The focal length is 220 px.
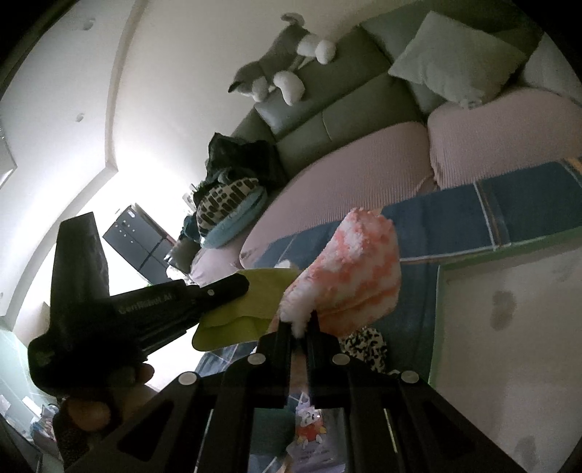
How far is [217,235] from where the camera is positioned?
3.304ft

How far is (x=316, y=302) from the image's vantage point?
10.6cm

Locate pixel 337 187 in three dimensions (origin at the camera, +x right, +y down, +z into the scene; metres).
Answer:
(0.118, -0.190, 0.590)

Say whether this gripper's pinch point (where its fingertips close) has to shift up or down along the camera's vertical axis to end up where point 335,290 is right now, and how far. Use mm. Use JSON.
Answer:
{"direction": "up", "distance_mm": 20}

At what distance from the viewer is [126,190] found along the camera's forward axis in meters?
3.053

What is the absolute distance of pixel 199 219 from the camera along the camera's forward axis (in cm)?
105.9

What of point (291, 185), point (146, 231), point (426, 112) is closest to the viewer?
point (426, 112)

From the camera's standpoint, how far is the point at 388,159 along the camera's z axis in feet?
1.694

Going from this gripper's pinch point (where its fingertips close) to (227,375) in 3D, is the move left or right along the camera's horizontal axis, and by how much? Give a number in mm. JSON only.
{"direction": "left", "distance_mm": 25}

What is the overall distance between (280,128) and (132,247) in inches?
135.66

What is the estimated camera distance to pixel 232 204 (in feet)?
3.397

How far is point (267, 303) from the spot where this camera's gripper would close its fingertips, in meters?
0.041

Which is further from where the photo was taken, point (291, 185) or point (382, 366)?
point (291, 185)

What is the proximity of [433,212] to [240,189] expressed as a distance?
0.913 meters

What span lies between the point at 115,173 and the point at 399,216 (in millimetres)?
4251

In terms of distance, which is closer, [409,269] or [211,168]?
[409,269]

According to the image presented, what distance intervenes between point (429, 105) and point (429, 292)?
2.552 feet

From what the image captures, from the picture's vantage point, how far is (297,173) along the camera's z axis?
106.6 centimetres

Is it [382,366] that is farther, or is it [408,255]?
[408,255]

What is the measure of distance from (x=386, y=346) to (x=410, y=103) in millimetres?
869

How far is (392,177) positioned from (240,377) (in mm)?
509

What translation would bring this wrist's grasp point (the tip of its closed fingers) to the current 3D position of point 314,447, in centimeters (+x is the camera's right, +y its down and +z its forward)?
(1.6, 12.8, 1.2)

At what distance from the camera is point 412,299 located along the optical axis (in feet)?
0.744

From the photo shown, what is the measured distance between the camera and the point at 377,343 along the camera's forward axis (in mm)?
211

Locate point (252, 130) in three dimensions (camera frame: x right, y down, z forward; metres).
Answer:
(-0.253, -0.756, 1.176)

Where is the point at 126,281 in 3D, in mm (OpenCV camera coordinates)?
(-2832, 408, 2976)

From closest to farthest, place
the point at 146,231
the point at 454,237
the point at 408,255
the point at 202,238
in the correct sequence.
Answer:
the point at 454,237 < the point at 408,255 < the point at 202,238 < the point at 146,231
